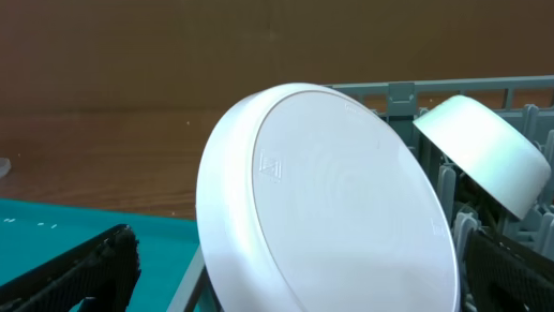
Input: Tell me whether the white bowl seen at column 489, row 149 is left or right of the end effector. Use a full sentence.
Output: Horizontally, the white bowl seen at column 489, row 149 is offset from the gripper to the right.
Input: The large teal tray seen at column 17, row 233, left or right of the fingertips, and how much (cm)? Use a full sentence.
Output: The lateral move that lines the hand up with the large teal tray seen at column 17, row 233 is 31.8 cm left.
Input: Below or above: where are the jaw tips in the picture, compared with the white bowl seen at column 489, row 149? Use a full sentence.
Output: In the picture, the jaw tips are below the white bowl seen at column 489, row 149.
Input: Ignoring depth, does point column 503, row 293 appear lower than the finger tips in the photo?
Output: Yes.
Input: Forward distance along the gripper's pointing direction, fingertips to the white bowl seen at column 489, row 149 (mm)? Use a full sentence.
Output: The along-axis distance from the fingertips to the white bowl seen at column 489, row 149 works out to 153 mm.
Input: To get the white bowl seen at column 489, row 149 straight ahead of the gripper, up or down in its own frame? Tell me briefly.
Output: Move down.
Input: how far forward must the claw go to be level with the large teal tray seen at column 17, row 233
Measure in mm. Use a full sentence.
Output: Ignoring sideways offset, the large teal tray seen at column 17, row 233 is ahead of the fingertips along the gripper's axis by 222 mm.
